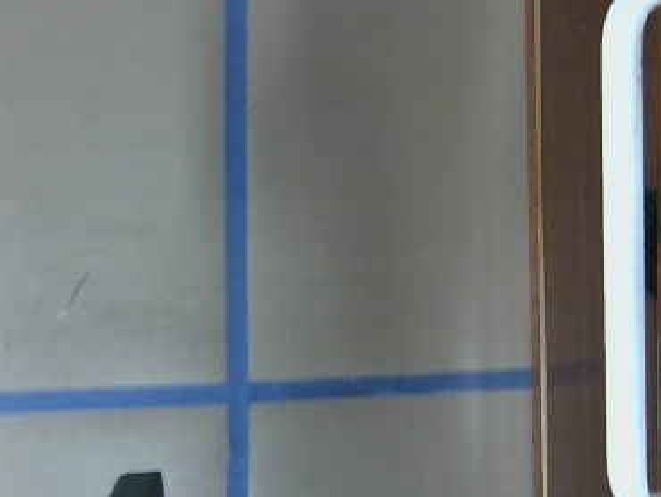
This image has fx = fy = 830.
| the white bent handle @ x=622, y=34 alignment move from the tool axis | 6.9 cm to the right, then 9.3 cm up |
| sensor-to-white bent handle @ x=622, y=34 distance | 24.7 cm |
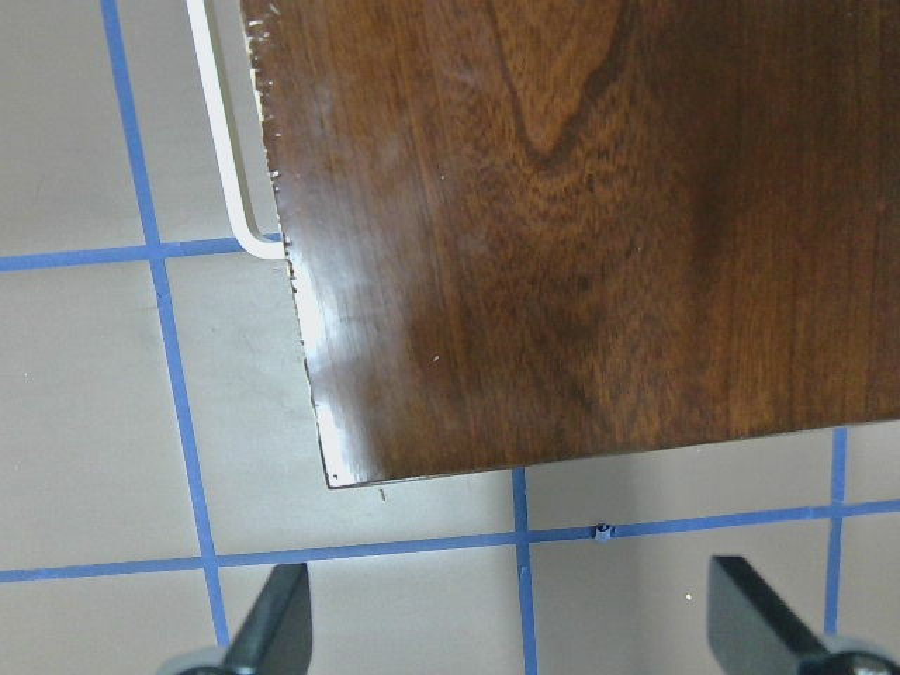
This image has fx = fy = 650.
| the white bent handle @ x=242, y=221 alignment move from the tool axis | 10.9 cm to the left, then 9.5 cm up |
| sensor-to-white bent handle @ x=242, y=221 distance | 29.4 cm |
